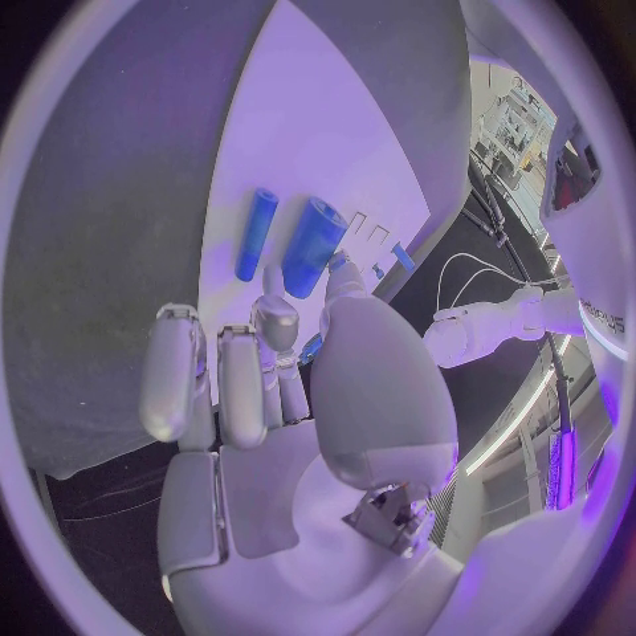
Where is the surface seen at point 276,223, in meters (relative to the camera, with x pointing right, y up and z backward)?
(-0.025, 0.052, -0.115)

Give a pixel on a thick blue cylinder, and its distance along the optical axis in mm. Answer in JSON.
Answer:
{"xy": [313, 247], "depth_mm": 118}

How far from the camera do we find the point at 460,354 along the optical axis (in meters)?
0.319

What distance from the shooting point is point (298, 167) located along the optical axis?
0.095 m

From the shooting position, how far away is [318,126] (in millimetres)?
82

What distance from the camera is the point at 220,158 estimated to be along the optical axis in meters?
0.065

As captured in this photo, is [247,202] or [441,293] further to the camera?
[441,293]

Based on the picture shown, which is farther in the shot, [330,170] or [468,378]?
[468,378]

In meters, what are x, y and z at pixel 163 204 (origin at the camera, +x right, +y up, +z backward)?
(-0.074, 0.045, -0.064)

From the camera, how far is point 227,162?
69 mm

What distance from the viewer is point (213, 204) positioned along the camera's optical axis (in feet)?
0.260

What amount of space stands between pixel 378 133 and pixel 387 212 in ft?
0.325

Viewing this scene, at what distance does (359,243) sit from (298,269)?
8.4 centimetres

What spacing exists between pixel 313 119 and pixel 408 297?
81.3cm

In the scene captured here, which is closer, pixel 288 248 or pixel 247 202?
pixel 247 202

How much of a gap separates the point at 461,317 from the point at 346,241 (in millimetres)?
350

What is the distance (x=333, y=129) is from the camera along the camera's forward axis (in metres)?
0.088

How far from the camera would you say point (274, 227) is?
0.117 metres
